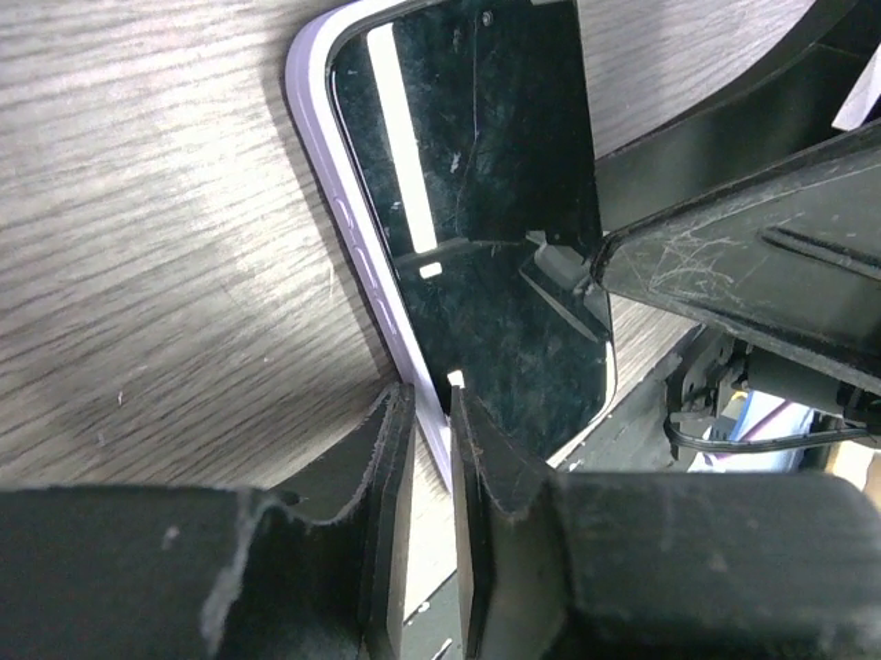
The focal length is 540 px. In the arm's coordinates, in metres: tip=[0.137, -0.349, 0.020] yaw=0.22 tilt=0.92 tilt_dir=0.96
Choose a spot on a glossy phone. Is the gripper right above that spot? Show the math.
Glossy phone: pixel (442, 116)
Where the gripper would land: (429, 399)
Gap right in the image ≈ -0.005 m, ignoring height (the point only appears right of the landing spot because of the viewpoint)
Gap up in the image ≈ 0.072 m
Image right, in the arm's axes = (cos(yaw), sin(yaw)) = (cos(0.22), sin(0.22)) = (0.976, 0.218)
Image up, in the arm's axes = (-sin(yaw), cos(yaw)) = (-0.218, 0.976)
Move = gap right × image right + gap up × image up = -0.005 × (0.976, 0.218) + 0.072 × (-0.218, 0.976) = (-0.021, 0.069) m
Goal = tip + move = (0.137, -0.349) + (-0.021, 0.069) = (0.116, -0.280) m
Distance to move = √((-0.021)² + 0.069²) = 0.072 m
Lined up (within 0.02 m)? 0.072 ≥ 0.02, so no
